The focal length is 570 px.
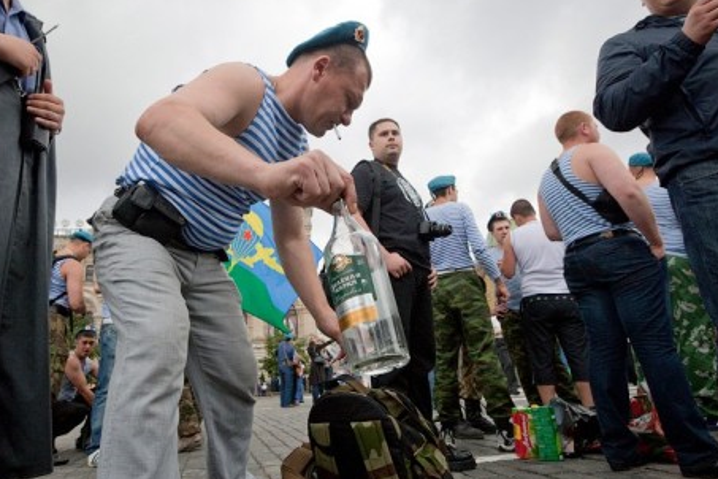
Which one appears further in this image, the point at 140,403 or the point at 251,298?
the point at 251,298

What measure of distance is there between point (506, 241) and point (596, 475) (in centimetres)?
303

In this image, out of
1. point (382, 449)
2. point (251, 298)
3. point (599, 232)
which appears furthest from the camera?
point (251, 298)

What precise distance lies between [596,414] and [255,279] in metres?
6.05

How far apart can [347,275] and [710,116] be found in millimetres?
1548

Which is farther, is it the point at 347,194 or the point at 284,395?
the point at 284,395

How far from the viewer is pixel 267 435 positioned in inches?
316

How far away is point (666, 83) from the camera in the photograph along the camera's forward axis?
2.30m

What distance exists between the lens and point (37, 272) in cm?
193

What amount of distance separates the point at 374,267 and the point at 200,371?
861 millimetres

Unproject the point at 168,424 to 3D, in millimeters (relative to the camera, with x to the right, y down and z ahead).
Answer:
(-610, 587, 1799)

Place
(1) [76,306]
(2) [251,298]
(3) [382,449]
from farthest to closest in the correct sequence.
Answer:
1. (2) [251,298]
2. (1) [76,306]
3. (3) [382,449]

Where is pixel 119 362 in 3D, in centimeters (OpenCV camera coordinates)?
(-78, 40, 182)

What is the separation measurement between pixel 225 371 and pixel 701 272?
189 centimetres

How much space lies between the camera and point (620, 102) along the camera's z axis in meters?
2.48

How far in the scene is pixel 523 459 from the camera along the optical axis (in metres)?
4.52

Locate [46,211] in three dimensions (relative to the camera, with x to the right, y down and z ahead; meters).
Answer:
(-1.18, -0.10, 2.03)

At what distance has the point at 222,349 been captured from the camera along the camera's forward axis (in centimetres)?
232

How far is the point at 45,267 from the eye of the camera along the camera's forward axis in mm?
1961

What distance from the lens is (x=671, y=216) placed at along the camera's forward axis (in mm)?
6076

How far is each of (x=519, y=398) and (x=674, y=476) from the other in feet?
29.8

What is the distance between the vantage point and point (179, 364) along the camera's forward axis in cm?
189

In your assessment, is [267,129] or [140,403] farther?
[267,129]
